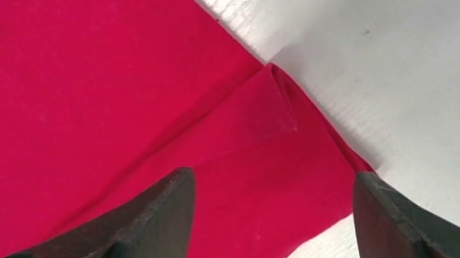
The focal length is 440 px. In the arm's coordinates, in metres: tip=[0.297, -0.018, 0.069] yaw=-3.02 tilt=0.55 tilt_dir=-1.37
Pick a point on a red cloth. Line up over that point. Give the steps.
Red cloth: pixel (54, 82)
Where the gripper would land: (280, 119)
Offset right in the image ≈ -0.109 m
Offset up in the image ≈ 0.015 m
Image right, in the arm's axes = (cos(yaw), sin(yaw)) = (cos(-3.02), sin(-3.02)) = (-0.993, -0.121)
Image up, in the arm's axes = (-sin(yaw), cos(yaw)) = (0.121, -0.993)
Move = offset right · image right + offset up · image up = -0.109 · (-0.993, -0.121) + 0.015 · (0.121, -0.993) = (0.110, -0.002) m
Goal = tip + move = (0.297, -0.018) + (0.110, -0.002) = (0.407, -0.020) m
Distance to move = √(0.110² + (-0.002)²) = 0.110 m
Already lined up (within 0.02 m)? 0.110 ≥ 0.02, so no
